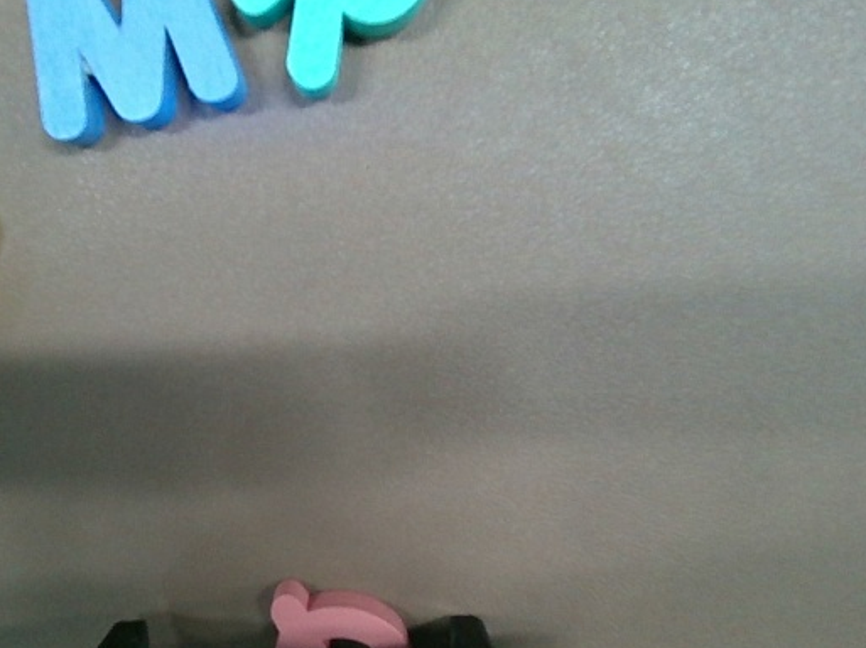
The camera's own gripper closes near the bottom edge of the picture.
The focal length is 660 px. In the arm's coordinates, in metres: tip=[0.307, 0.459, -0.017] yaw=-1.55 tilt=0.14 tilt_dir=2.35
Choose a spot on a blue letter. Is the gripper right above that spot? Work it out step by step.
Blue letter: pixel (129, 53)
Where the gripper would land: (298, 640)
Gap right in the image ≈ -0.024 m
Gap up in the image ≈ 0.131 m
Image right, in the arm's axes = (cos(yaw), sin(yaw)) = (cos(-1.55), sin(-1.55)) = (0.021, -1.000)
Image up, in the arm's axes = (-sin(yaw), cos(yaw)) = (1.000, 0.021)
Move = gap right × image right + gap up × image up = -0.024 × (0.021, -1.000) + 0.131 × (1.000, 0.021) = (0.130, 0.027) m
Goal = tip + move = (0.307, 0.459) + (0.130, 0.027) = (0.437, 0.486) m
Length of the move = √(0.130² + 0.027²) = 0.133 m
Lined up (within 0.02 m)? 0.133 ≥ 0.02, so no
